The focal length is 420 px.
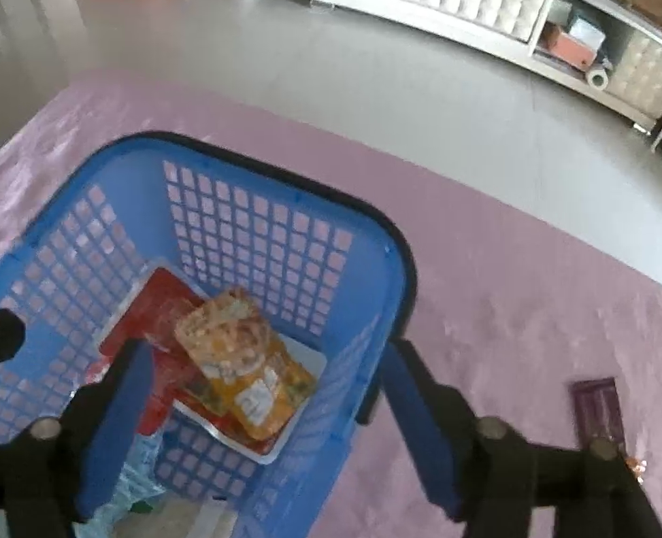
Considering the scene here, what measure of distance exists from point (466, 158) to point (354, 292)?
949mm

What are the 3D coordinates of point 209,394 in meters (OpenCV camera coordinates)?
(-0.075, 0.082, 0.250)

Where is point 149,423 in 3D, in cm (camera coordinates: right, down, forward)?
(-10.5, 9.5, 22.1)

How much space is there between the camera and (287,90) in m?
1.09

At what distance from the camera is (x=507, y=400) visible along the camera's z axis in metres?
0.28

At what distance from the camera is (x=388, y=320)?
0.554ft

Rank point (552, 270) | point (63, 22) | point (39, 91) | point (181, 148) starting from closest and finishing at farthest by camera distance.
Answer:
point (181, 148), point (552, 270), point (39, 91), point (63, 22)

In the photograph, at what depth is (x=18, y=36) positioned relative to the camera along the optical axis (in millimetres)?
1190

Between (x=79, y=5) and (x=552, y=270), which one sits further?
(x=79, y=5)

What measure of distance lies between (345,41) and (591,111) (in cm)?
93.9

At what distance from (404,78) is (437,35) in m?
0.34

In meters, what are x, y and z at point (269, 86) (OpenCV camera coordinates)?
(-0.166, -0.516, 1.093)

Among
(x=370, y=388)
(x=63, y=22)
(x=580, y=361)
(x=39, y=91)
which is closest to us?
(x=370, y=388)

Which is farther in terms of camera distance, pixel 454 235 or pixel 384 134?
pixel 384 134

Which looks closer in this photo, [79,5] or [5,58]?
[5,58]

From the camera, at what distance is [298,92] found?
3.585ft

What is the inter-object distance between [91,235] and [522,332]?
1.035 ft

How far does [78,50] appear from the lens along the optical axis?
3.744 feet

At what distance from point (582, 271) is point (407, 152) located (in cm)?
74.7

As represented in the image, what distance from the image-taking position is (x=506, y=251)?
343 mm

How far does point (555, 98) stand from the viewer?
1.23 meters

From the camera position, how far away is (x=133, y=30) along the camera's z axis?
1.21 metres

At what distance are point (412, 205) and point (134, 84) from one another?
0.33 metres
